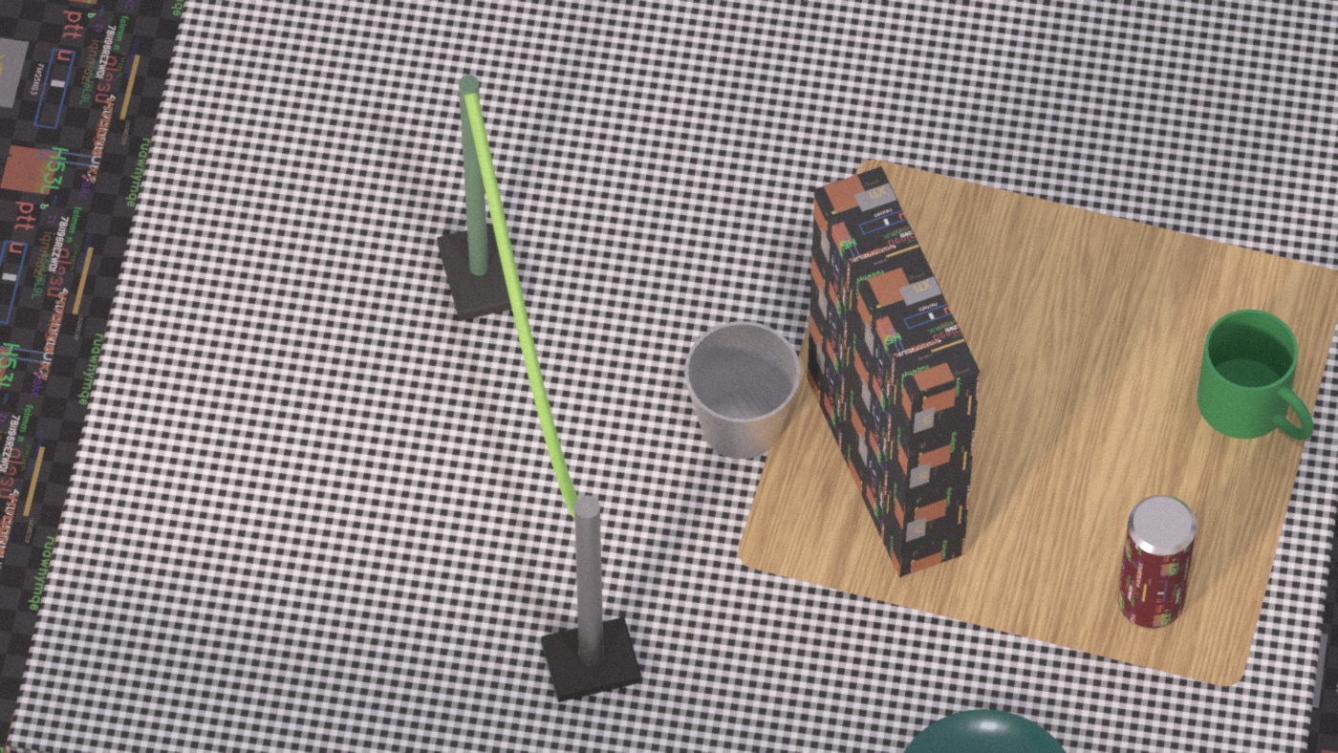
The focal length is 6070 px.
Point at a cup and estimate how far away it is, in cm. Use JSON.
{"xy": [742, 386], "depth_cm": 489.4}
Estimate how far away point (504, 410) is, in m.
4.894
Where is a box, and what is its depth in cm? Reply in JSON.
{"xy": [891, 371], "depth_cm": 459.9}
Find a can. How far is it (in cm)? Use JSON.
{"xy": [1156, 561], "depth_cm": 469.2}
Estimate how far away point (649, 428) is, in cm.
488.6
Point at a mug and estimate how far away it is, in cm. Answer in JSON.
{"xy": [1251, 377], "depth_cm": 490.3}
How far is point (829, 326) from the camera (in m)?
4.760
